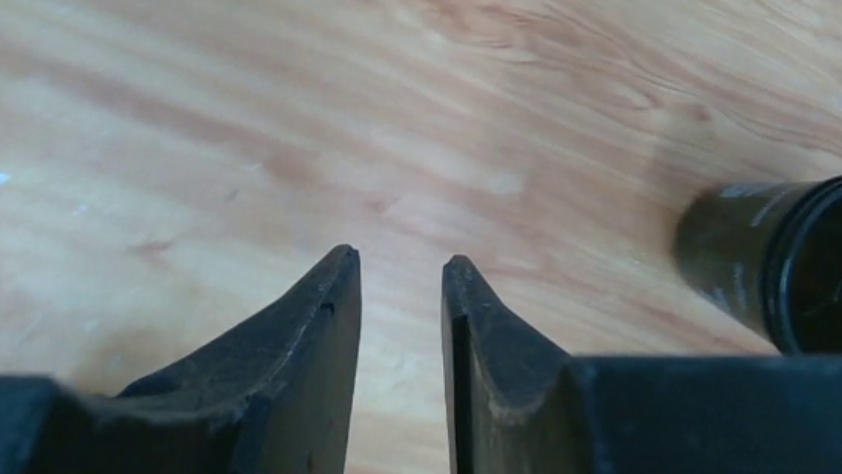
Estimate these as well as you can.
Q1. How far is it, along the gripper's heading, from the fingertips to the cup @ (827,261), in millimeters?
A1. Around 93 millimeters forward.

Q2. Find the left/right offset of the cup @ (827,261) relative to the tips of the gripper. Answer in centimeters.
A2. Something like 20.1 centimeters right.

